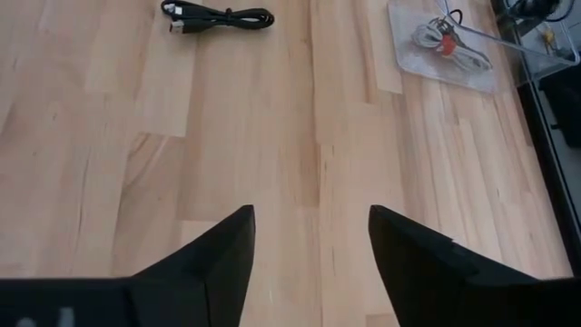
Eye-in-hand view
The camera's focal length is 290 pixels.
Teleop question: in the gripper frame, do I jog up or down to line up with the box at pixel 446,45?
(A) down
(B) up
B
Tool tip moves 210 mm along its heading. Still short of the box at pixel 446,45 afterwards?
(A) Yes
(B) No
A
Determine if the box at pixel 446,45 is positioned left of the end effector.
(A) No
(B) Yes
A
